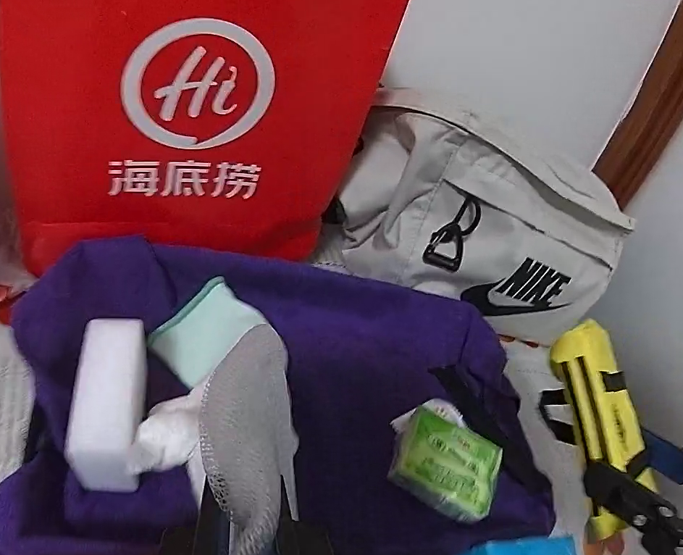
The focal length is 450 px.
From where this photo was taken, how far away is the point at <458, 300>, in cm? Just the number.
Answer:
38.7
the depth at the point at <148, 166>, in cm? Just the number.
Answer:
25.2
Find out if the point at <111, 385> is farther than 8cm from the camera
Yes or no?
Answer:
yes
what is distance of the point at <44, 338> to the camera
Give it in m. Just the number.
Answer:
0.204
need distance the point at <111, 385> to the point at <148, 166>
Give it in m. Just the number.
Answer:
0.139
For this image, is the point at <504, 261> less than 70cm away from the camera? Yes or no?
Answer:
yes
